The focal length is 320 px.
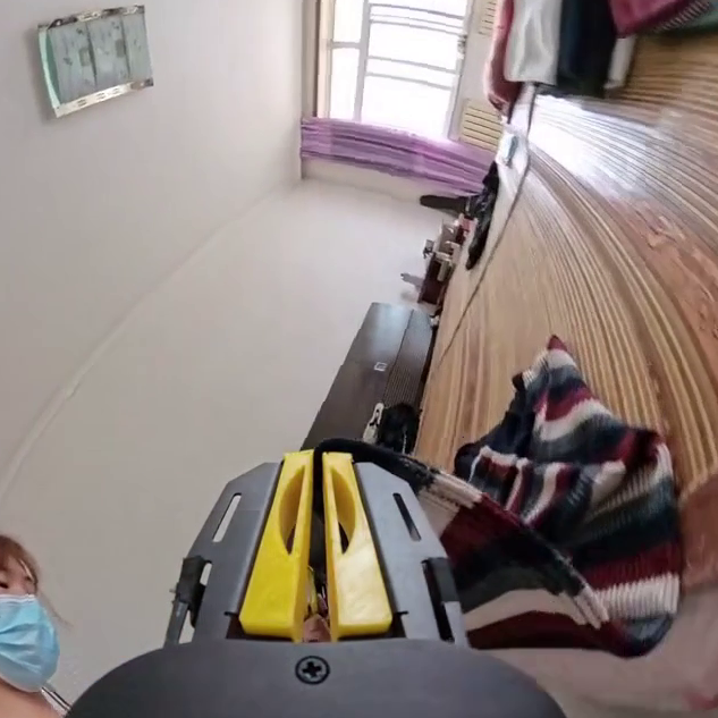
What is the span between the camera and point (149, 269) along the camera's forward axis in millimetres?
3181

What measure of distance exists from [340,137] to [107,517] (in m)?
6.055

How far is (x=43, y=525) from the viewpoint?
1589mm

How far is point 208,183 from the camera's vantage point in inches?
139.51

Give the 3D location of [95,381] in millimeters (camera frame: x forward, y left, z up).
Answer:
(2556, 2636, -125)

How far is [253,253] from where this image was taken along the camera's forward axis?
4006 millimetres

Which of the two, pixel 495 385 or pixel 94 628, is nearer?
pixel 495 385

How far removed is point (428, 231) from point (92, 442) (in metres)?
5.017

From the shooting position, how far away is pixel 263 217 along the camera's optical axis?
15.166 feet

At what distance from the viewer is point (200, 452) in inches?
91.20

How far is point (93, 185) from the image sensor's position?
2.080 metres

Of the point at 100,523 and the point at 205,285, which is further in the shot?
the point at 205,285

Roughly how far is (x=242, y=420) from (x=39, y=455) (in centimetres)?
211.8

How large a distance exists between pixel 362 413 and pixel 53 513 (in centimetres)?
285.9

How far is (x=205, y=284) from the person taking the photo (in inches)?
140.45

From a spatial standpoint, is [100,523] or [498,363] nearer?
[498,363]

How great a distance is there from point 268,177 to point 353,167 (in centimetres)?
148.0

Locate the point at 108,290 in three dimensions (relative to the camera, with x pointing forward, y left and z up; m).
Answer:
(2.699, 2.554, 0.824)

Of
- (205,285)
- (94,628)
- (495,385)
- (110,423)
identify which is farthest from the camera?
(205,285)

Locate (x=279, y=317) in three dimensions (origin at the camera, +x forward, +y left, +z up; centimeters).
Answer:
(333.7, 82.6, 45.7)

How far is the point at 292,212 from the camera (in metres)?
4.748

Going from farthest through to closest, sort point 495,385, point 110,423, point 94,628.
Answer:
point 110,423
point 94,628
point 495,385

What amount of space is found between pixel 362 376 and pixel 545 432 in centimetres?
246.5
